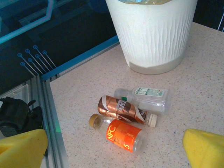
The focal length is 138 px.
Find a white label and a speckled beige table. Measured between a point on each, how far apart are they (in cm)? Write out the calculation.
White label: pixel (150, 92), depth ≈ 36.7 cm
Speckled beige table: pixel (196, 87), depth ≈ 40.9 cm
Difference in the image plane ≈ 15.0 cm
Depth difference = 40.9 − 36.7 = 4.2 cm
Straight-line distance = √(difference in the image plane² + depth difference²) = √(15.0² + 4.2²) = 15.6 cm
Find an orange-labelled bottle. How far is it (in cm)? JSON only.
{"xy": [123, 136], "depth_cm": 31.5}
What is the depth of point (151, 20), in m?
0.32
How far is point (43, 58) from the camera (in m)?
0.64
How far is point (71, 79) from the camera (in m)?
0.59
